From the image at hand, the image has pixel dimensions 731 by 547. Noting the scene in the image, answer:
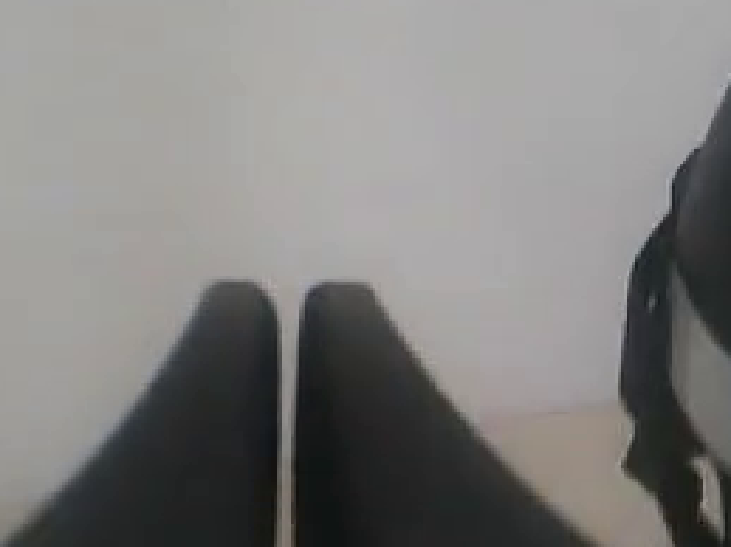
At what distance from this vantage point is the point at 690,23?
70.1 centimetres

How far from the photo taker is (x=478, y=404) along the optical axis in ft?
2.561

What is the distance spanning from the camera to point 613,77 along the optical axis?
2.308 ft

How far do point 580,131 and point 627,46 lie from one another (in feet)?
0.163

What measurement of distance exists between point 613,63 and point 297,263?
0.188m

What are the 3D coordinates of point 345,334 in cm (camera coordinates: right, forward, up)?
(-0.2, 10.7, -0.5)

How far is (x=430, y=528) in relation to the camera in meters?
0.080

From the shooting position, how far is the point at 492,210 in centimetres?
72.3

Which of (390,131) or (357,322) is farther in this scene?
(390,131)

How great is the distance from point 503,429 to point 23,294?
28.2cm

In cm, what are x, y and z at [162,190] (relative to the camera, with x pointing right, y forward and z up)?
(-9.6, 65.7, 3.9)

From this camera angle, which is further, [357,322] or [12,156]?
[12,156]

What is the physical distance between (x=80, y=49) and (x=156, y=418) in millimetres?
538

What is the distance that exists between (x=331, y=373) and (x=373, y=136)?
58.3 centimetres

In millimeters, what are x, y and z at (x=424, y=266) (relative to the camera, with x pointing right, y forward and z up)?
(31, 727, 4)

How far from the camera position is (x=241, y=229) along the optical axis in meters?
0.680

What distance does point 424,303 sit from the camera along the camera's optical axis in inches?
29.05

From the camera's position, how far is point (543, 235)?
740 millimetres

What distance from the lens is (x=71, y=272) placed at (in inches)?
26.12

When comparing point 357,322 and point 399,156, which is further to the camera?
point 399,156

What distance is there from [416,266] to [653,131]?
14.2 centimetres
